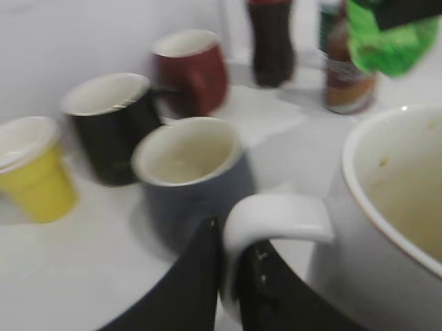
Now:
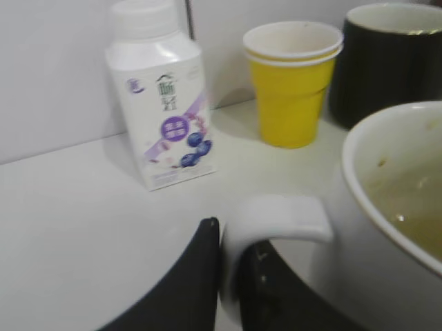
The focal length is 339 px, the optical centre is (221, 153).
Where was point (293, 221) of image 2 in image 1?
moved
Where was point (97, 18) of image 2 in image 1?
out of view
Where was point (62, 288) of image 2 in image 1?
out of view
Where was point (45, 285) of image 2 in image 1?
out of view
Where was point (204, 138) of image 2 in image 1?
out of view
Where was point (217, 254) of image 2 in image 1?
on the gripper
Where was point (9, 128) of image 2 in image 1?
out of view
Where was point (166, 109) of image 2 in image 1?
out of view
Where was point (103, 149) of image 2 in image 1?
out of view
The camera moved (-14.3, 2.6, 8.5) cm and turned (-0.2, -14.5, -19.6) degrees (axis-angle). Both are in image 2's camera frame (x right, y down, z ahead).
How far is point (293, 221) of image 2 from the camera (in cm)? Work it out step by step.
In image 1: it moved, so can't triangulate
Depth by eye: about 8.8 cm
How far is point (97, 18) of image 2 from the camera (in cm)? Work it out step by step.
In image 1: out of view, so can't triangulate
Depth by eye: about 25.7 cm
